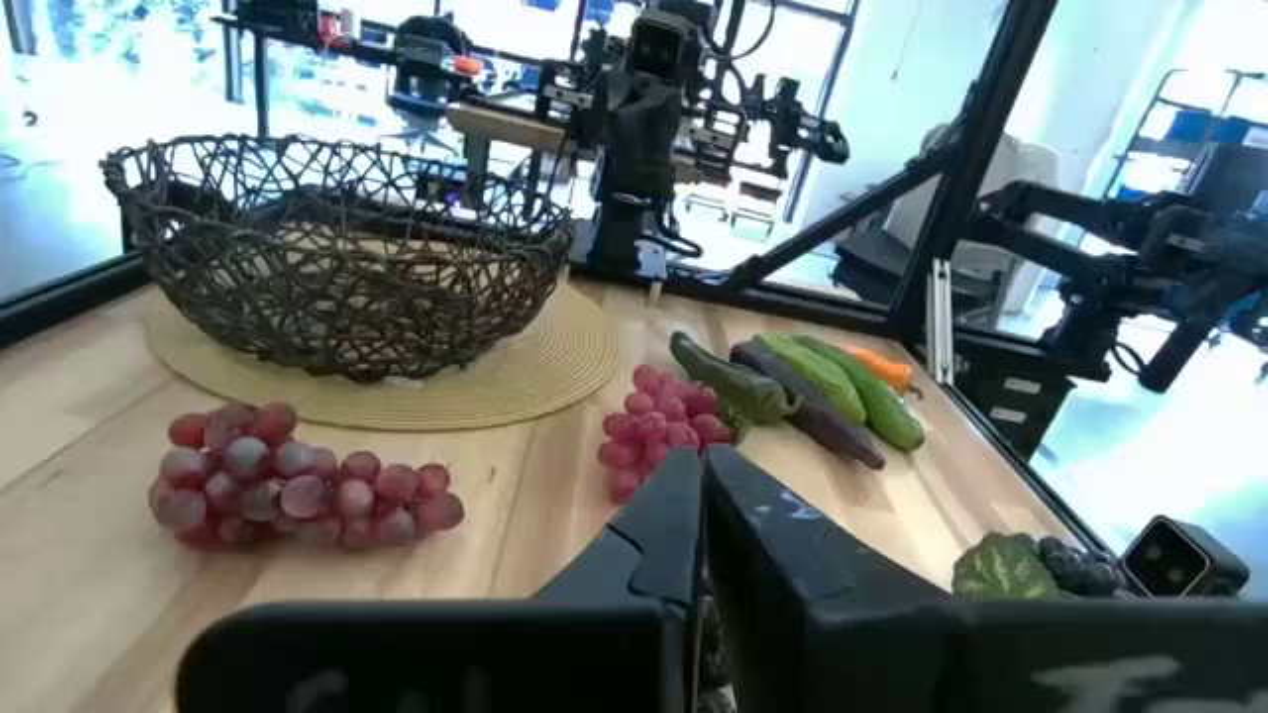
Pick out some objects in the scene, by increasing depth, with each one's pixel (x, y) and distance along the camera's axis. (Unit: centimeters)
- red grape bunch: [234, 474]; 27.8 cm
- dark grape bunch: [1090, 575]; 32.4 cm
- red grape bunch: [664, 410]; 40.1 cm
- purple eggplant: [846, 438]; 49.0 cm
- green cucumber: [753, 397]; 49.7 cm
- green cucumber: [888, 414]; 52.9 cm
- green cucumber: [813, 367]; 54.2 cm
- round woven placemat: [569, 351]; 54.8 cm
- orange carrot: [898, 375]; 61.6 cm

